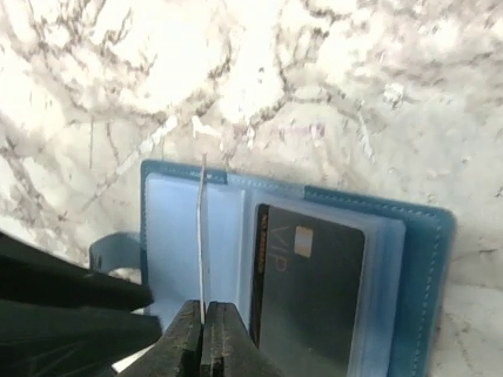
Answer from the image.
With the gripper as reference, the black card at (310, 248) sits to the right.
Projected onto the approach axis, the distance from the fingertips to the black card comes to 0.042 metres.
